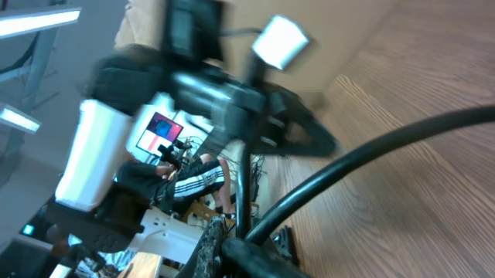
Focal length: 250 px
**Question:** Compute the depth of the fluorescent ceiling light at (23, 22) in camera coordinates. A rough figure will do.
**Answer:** 2.42 meters.

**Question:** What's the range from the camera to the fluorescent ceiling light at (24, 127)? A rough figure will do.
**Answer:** 3.78 meters.

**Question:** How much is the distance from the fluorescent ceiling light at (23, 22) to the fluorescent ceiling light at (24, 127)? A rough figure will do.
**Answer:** 2.06 meters.

